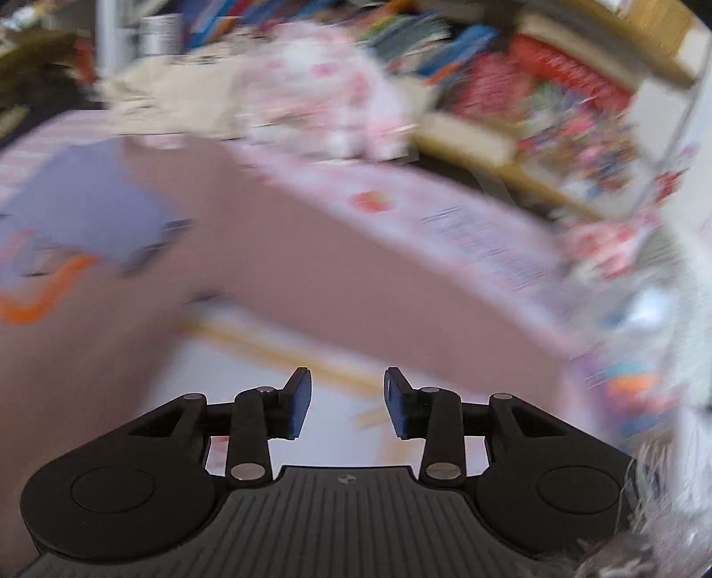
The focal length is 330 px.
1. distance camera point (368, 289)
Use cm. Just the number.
26.3
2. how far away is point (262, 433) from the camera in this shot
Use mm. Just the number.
71
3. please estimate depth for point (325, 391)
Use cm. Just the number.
20.5
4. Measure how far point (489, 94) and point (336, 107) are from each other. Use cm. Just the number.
22.0
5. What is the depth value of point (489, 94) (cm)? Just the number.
36.4
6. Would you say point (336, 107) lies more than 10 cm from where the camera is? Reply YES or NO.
YES.
